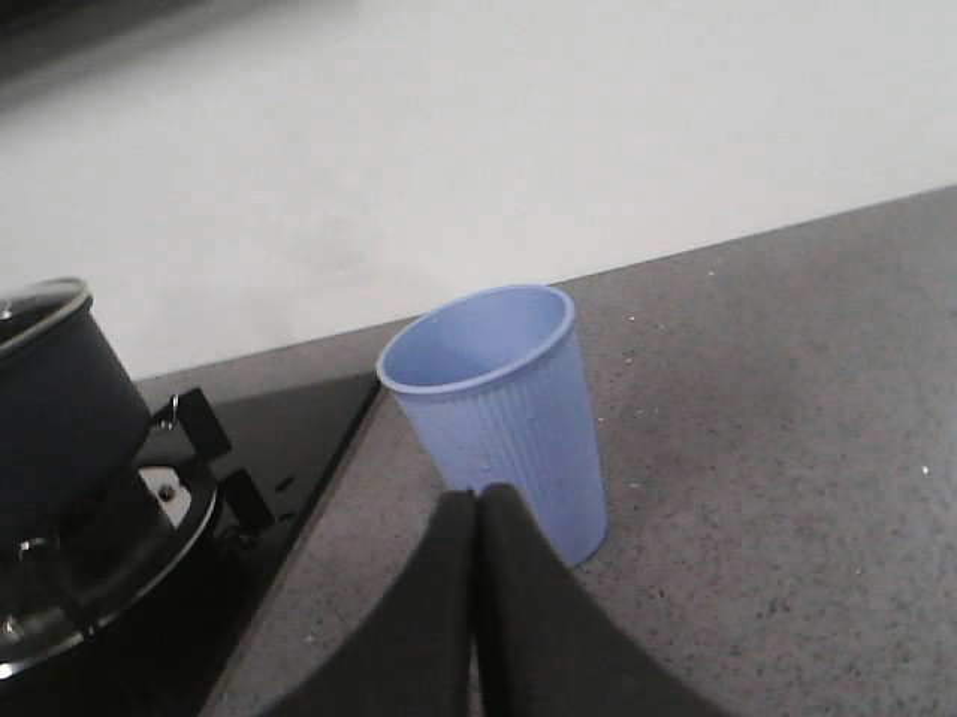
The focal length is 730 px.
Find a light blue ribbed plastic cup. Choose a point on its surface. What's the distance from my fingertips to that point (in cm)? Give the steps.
Where the fingertips would meet: at (488, 541), depth: about 11.7 cm
Light blue ribbed plastic cup: at (503, 402), depth: about 26.1 cm
Forward = object depth - fingertip depth = 26.1 - 11.7 = 14.4 cm
Right of the fingertips: about 0.6 cm
Down from the fingertips: about -1.1 cm
Straight-line distance = sqrt(forward^2 + right^2 + down^2) = sqrt(14.4^2 + 0.6^2 + (-1.1)^2) = 14.5 cm
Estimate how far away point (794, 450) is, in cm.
33.1
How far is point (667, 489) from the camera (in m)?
0.33
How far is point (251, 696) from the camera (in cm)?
30.7
